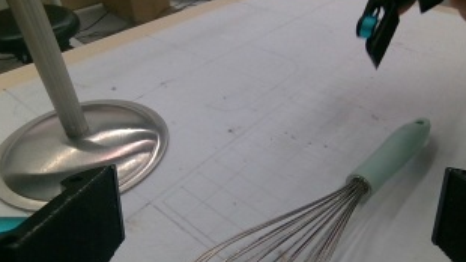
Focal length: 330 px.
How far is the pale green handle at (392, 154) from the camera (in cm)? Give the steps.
Actual size ≈ 2.2 cm
Edge pixels: (382, 144), (402, 165)
Size in pixels = sqrt((402 - 382)^2 + (165 - 144)^2) = 29 px
Depth = focal length * actual size / size in pixels = 330 * 2.2 / 29 = 25.0 cm
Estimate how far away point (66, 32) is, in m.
1.06
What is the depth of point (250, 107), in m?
0.34
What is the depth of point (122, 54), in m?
0.43
